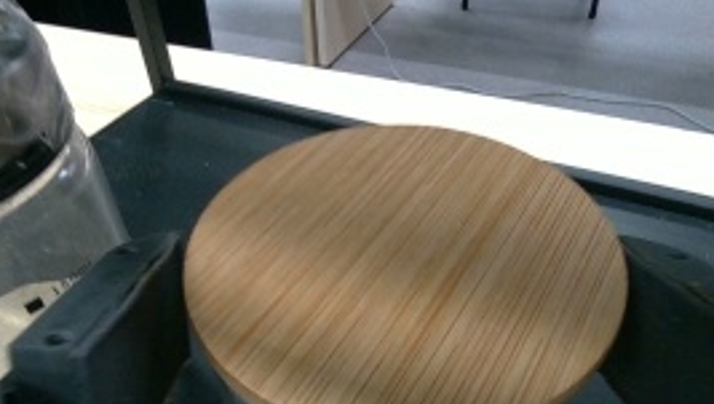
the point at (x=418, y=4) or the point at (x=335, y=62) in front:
The point at (x=335, y=62)
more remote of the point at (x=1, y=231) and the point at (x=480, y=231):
The point at (x=1, y=231)
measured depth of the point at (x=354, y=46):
1.85 m
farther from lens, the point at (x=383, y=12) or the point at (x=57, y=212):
The point at (x=383, y=12)
